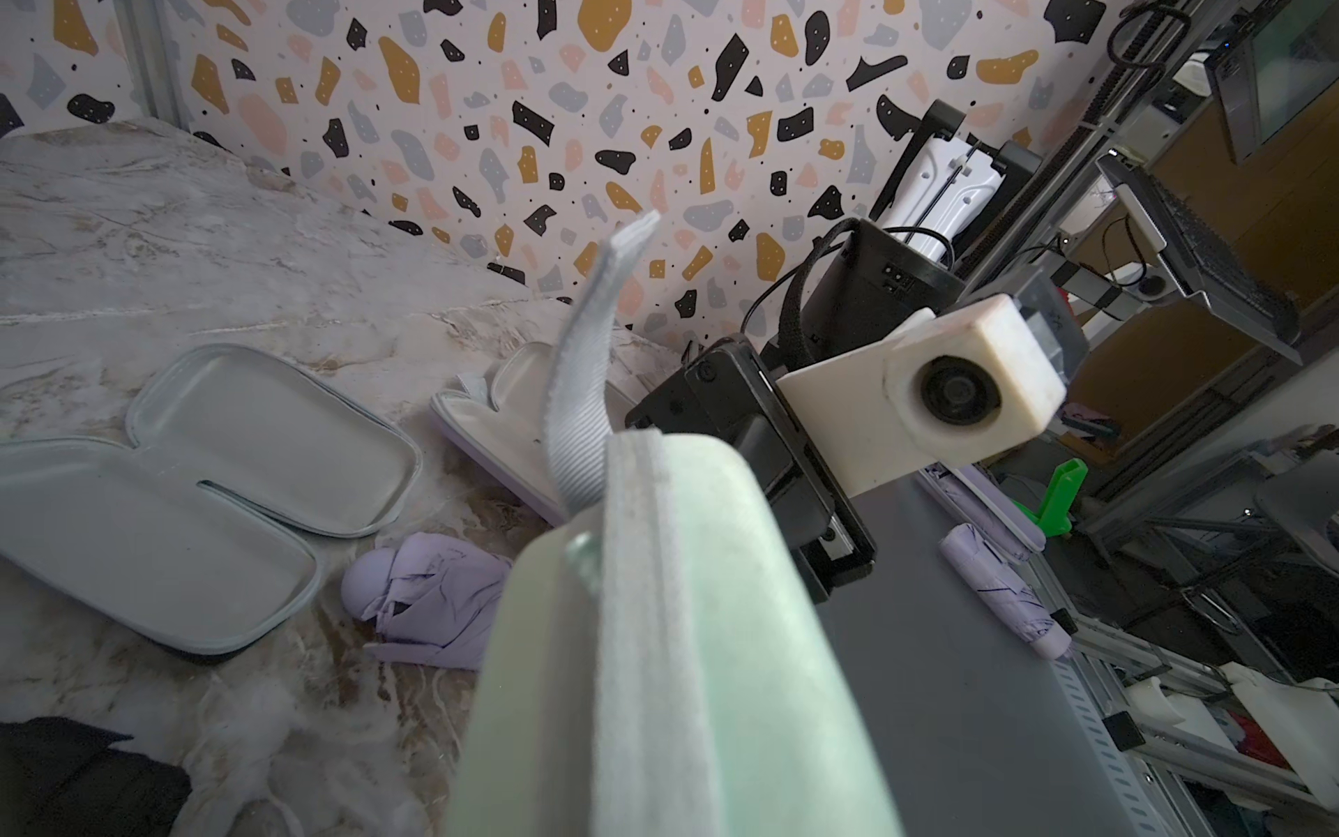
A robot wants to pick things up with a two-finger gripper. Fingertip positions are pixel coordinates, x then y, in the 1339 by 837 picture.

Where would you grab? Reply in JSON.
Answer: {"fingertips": [[119, 395], [185, 415]]}

